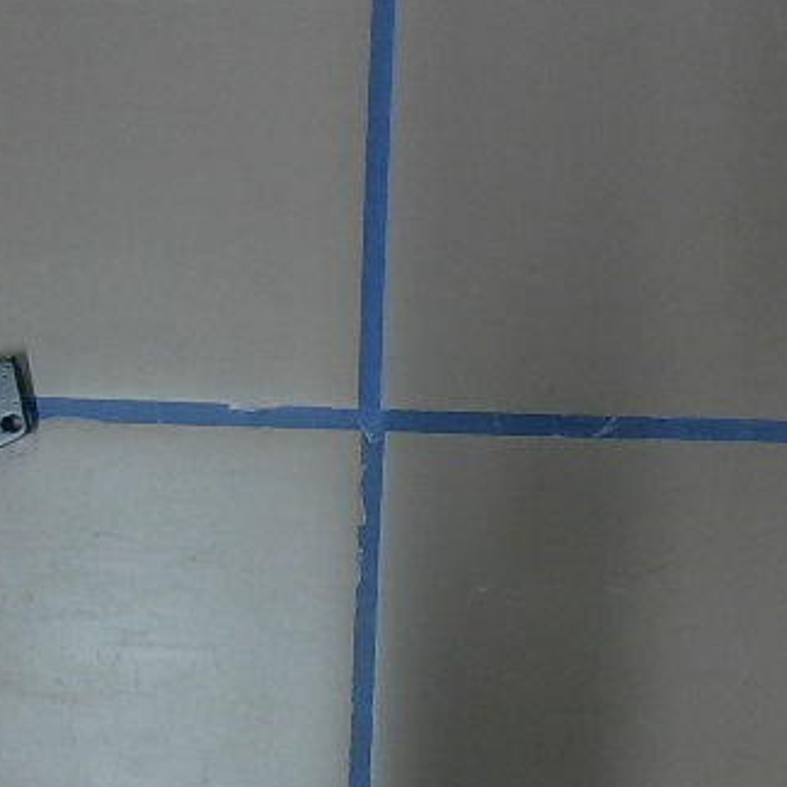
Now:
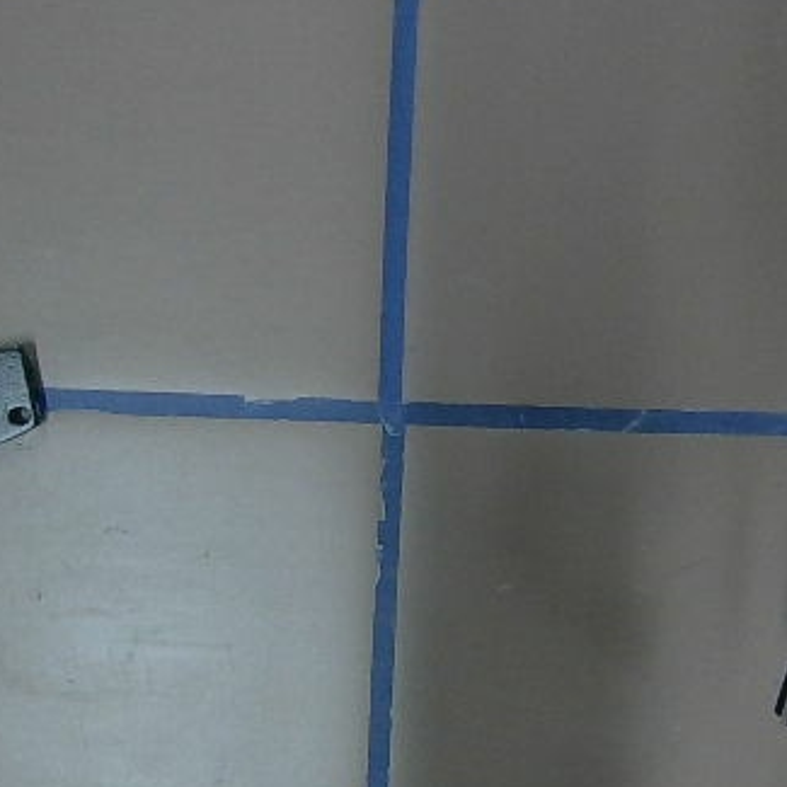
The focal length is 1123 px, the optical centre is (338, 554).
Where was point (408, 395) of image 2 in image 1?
[386, 403]
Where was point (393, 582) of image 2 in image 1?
[373, 584]
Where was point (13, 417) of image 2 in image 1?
[5, 425]
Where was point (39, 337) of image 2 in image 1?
[31, 348]
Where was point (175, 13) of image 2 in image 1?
[162, 39]
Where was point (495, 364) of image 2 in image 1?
[470, 373]
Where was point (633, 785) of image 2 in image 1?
[608, 783]
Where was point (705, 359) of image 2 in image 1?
[673, 368]
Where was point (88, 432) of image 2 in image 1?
[77, 439]
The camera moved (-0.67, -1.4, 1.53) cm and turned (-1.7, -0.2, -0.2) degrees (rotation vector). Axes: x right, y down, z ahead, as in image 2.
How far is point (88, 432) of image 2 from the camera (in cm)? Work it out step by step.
In image 1: (77, 439)
Lens distortion: small
Without the rotation = (77, 439) rotated by (1.7, 0.2, 0.2) degrees = (81, 404)
Parallax in y = 404 − 432 = -28 px
Pixels from centre = 404 − 554 = -150 px
Depth = (focal length × move down − pixels from centre × move ahead) ÷ parallax = (1123 × (-1.4) − (-150) × 1.53) ÷ (-28) = (-1572.2 − (-229.5)) ÷ (-28) = -1342.7 ÷ (-28) = 48.0 cm
